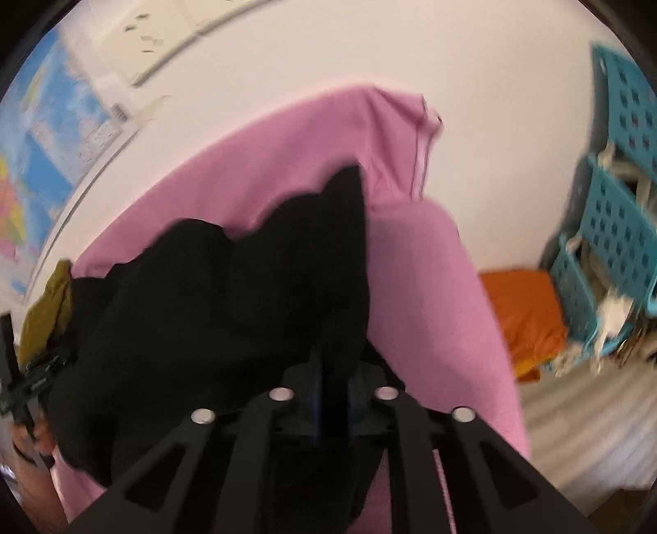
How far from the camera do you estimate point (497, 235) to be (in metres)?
0.400

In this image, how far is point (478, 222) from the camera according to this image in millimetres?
372

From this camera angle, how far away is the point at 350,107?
206mm

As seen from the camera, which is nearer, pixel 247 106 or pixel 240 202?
pixel 247 106

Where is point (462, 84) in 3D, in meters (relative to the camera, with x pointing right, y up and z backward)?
(0.140, 0.209, -0.181)

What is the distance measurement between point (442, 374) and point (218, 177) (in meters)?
0.275

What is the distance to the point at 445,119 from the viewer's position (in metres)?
0.222

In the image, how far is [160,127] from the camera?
0.649 ft

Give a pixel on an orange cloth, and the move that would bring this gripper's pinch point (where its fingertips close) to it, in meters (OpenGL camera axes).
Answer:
(526, 312), offset (0.446, -0.035, -0.326)

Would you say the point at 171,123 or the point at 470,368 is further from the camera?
the point at 171,123

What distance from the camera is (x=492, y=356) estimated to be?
106 mm

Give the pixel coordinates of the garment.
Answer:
(246, 288)

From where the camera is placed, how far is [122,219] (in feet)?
0.879

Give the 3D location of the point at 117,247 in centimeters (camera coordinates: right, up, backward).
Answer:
(-33.1, 5.3, -28.8)

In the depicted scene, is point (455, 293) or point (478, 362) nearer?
point (478, 362)

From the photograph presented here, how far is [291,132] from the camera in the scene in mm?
221

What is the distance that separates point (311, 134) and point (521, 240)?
0.461 meters

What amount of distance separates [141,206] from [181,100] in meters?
0.154

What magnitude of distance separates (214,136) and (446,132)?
0.861 ft
